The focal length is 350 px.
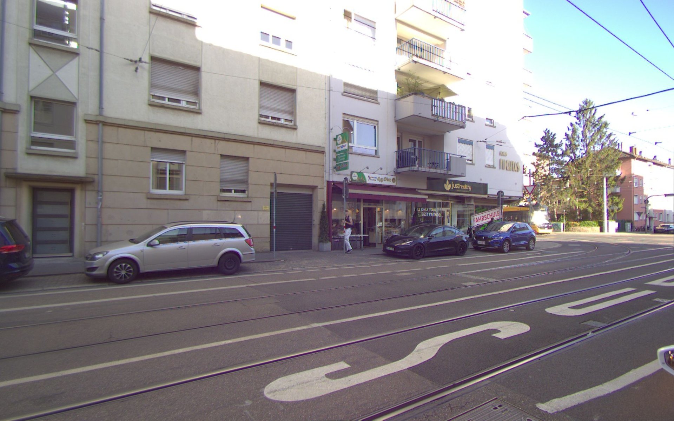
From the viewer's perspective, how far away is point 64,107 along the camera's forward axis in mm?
14052

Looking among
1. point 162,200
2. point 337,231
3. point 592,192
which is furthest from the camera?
point 592,192

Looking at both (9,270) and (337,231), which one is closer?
(9,270)

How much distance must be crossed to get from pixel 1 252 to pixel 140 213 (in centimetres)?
492

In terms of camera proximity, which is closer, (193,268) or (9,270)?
(9,270)

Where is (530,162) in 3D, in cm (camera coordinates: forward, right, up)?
(6966, 3848, 972)

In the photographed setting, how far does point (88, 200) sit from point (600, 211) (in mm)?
63186

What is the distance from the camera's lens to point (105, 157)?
38.8 ft

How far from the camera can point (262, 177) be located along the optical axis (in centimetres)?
1493

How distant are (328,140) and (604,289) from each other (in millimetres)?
12291

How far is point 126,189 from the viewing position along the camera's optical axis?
12170 millimetres

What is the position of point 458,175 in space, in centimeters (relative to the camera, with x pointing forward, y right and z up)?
(2229, 767, 233)

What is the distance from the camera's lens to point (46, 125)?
44.8ft

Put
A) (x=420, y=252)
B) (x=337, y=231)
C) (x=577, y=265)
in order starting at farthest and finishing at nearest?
(x=337, y=231) > (x=420, y=252) > (x=577, y=265)

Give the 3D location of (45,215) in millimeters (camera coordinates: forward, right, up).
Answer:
(11337, -9649, -86)

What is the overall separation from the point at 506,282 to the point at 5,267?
36.8 feet

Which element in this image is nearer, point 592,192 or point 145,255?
point 145,255

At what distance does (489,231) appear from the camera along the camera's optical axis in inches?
708

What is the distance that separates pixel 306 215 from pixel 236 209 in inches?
138

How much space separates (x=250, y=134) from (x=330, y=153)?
157 inches

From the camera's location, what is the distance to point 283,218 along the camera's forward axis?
15852 millimetres

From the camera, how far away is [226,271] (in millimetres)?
10217

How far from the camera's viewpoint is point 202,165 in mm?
13559
